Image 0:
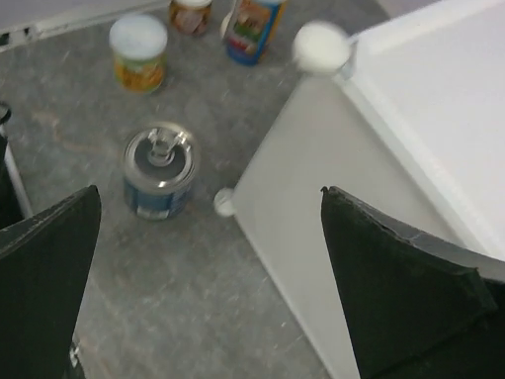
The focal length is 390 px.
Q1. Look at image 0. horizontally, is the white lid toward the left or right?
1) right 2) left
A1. 2) left

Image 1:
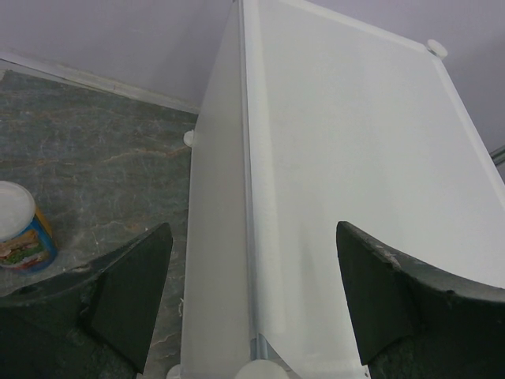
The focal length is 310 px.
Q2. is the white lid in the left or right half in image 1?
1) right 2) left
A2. 2) left

